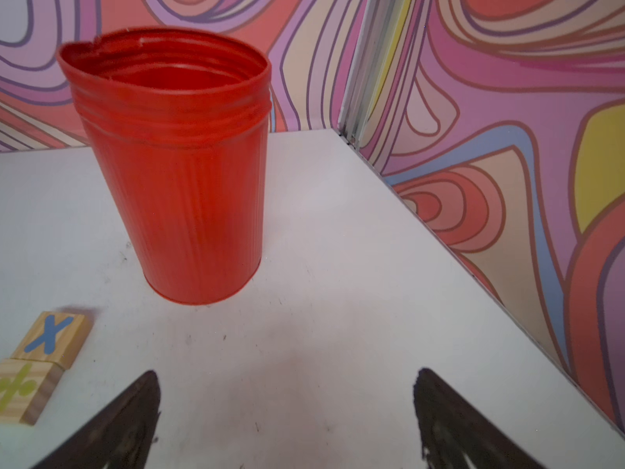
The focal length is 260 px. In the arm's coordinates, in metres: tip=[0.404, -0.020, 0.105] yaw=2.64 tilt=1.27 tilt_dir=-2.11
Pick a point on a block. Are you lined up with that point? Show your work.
Block: pixel (12, 398)
Where the gripper would land, going straight down: (271, 442)
Error right in the picture: about -0.150 m
Error up in the picture: about 0.012 m
Picture right, in the arm's axes = (cos(yaw), sin(yaw)) = (cos(2.64), sin(2.64)) = (-0.877, 0.481)
Picture up, in the arm's axes = (-sin(yaw), cos(yaw)) = (-0.481, -0.877)
Move = error right * picture right + error up * picture up = -0.150 * (-0.877, 0.481) + 0.012 * (-0.481, -0.877) = (0.126, -0.083) m
Goal = tip + move = (0.404, -0.020) + (0.126, -0.083) = (0.530, -0.103) m
Distance to move = sqrt(0.126^2 + (-0.083)^2) = 0.151 m
Lined up (within 0.02 m)? 0.151 >= 0.02, so no
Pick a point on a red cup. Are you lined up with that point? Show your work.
Red cup: pixel (158, 152)
Where the gripper would land, going straight down: (271, 442)
Error right in the picture: about -0.068 m
Error up in the picture: about 0.078 m
Picture right, in the arm's axes = (cos(yaw), sin(yaw)) = (cos(2.64), sin(2.64)) = (-0.877, 0.481)
Picture up, in the arm's axes = (-sin(yaw), cos(yaw)) = (-0.481, -0.877)
Move = error right * picture right + error up * picture up = -0.068 * (-0.877, 0.481) + 0.078 * (-0.481, -0.877) = (0.022, -0.101) m
Goal = tip + move = (0.404, -0.020) + (0.022, -0.101) = (0.426, -0.121) m
Distance to move = sqrt(0.022^2 + (-0.101)^2) = 0.103 m
Lined up (within 0.02 m)? 0.103 >= 0.02, so no
